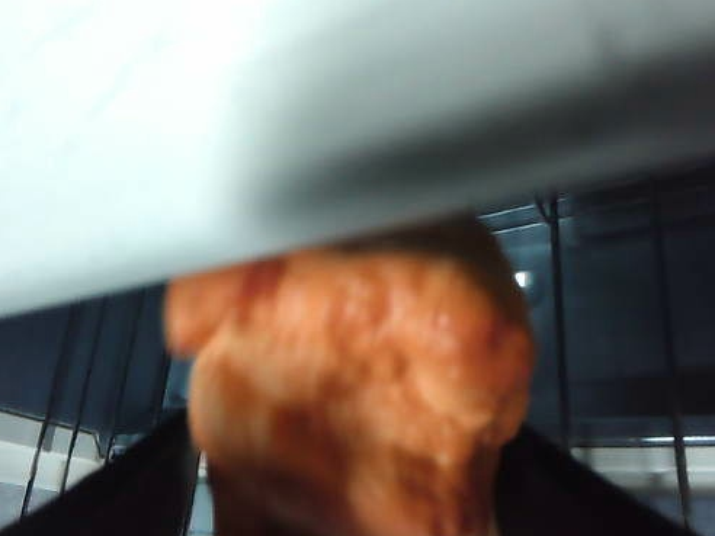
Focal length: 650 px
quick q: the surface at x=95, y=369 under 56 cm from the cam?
yes
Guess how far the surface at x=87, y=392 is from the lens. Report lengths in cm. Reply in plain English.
Looks like 28.0 cm.
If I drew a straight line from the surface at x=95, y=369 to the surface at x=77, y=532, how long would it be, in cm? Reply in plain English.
Close to 22.2 cm.
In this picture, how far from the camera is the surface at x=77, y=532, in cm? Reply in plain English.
I'd say 7.9 cm.
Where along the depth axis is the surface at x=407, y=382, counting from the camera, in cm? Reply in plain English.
Estimated at 8.5 cm.
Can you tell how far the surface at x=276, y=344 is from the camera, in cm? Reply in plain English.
Roughly 8.7 cm from the viewpoint.
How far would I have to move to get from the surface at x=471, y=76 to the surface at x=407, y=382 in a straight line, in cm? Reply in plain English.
I get 4.7 cm.
